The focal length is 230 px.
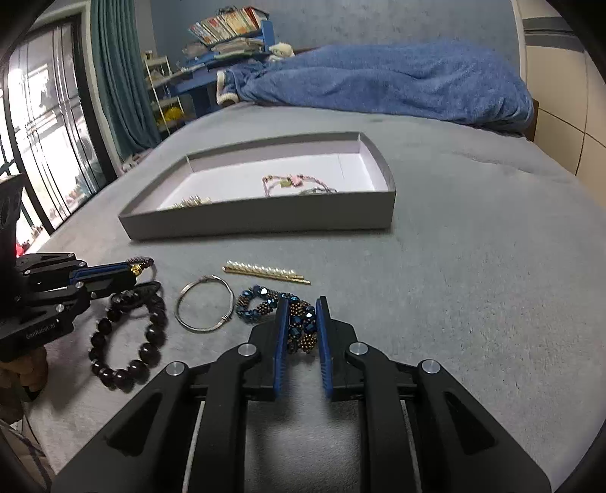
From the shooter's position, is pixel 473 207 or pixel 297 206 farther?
pixel 473 207

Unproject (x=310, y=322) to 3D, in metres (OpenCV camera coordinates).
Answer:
(0.005, 0.038, 0.114)

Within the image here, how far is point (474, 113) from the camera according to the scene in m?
0.54

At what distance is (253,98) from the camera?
87.7 centimetres

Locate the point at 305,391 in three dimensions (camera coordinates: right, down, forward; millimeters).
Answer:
(3, 74, 104)

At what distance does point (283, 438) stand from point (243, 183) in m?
0.28

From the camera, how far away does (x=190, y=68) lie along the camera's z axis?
1133mm

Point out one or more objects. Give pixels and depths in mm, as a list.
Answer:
- bed [474, 273]: 144 mm

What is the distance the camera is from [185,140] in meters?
0.58

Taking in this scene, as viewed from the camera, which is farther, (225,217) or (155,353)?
(225,217)

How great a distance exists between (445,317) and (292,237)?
0.450ft

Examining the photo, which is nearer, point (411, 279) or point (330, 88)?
point (411, 279)

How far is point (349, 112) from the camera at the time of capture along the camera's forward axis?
0.77 metres

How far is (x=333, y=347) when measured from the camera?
8.2 cm

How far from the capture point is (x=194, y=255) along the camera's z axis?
19.8 centimetres

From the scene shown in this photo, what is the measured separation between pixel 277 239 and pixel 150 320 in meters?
0.12

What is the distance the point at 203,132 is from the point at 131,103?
1575 mm

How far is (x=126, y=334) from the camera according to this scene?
0.14 meters
